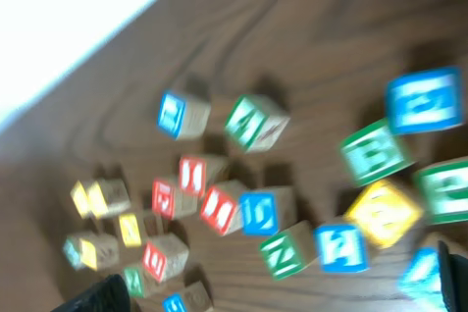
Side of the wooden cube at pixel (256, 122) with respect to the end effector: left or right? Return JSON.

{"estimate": "left"}

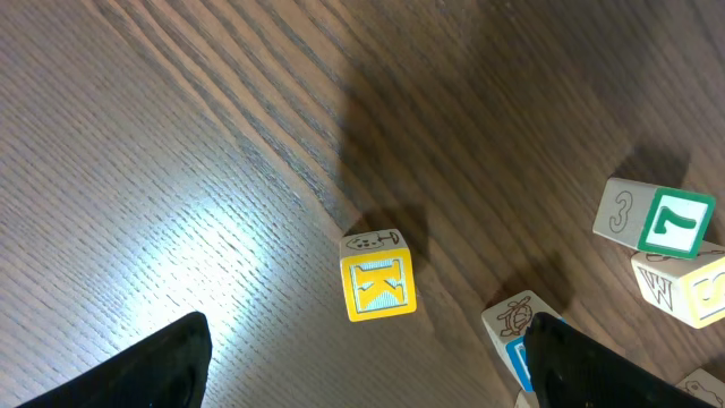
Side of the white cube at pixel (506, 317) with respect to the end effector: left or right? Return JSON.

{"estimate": "right"}

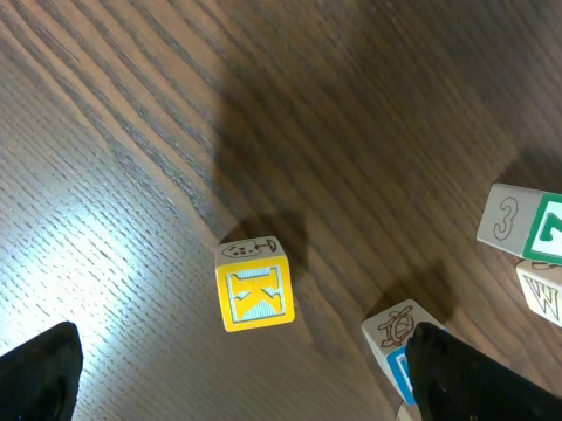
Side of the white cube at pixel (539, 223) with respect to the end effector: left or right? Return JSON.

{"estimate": "right"}

